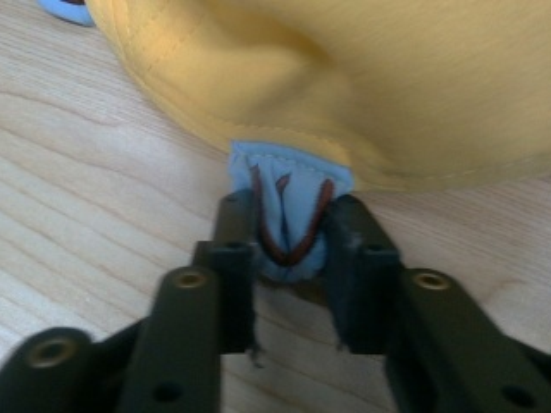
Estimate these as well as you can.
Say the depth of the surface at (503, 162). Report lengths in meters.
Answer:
Somewhere near 0.097 meters.
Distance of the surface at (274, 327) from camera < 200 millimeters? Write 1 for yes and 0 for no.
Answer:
1
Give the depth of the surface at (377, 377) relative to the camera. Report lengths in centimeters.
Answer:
Estimated at 10.6 centimeters.
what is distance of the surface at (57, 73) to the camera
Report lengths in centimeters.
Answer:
Roughly 13.4 centimeters from the viewpoint.
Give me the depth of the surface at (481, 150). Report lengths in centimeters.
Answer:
The surface at (481, 150) sits about 9.7 centimeters away.
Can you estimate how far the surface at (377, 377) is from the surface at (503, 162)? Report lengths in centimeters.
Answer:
~6.6 centimeters
